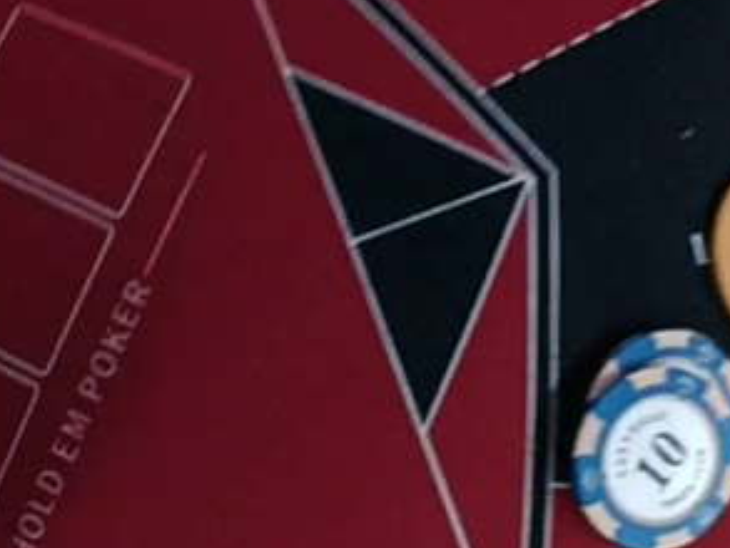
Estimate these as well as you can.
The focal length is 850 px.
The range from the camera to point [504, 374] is 18.0 cm.
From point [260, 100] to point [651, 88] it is 9.2 cm.
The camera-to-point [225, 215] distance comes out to 17.7 cm.
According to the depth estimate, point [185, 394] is 17.2 cm from the camera.
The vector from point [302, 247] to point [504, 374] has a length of 5.1 cm.
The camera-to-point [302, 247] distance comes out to 17.8 cm.
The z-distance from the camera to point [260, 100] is 18.1 cm.
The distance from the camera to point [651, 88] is 19.2 cm.
